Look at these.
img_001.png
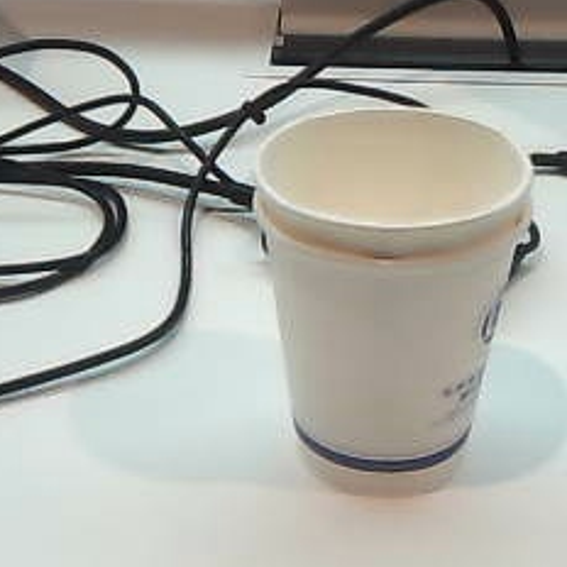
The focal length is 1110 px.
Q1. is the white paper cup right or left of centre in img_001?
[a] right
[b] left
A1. [a] right

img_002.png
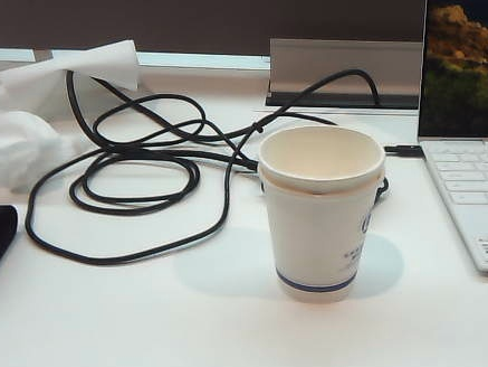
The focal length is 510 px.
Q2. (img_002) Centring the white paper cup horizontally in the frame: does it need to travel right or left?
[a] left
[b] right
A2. [a] left

